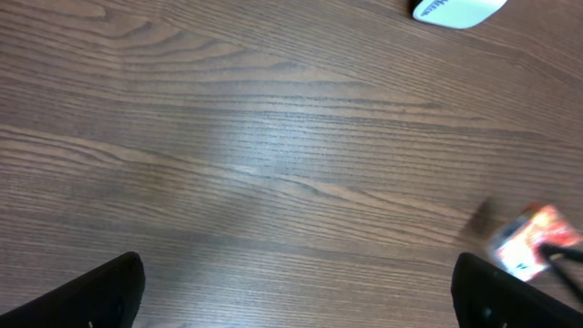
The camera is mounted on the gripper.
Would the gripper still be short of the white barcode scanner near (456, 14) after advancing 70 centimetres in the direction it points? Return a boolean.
False
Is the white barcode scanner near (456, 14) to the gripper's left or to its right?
Right, that's it.
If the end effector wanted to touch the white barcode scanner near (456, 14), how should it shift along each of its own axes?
Shift 18.4 centimetres right, 7.9 centimetres up and 29.8 centimetres forward.
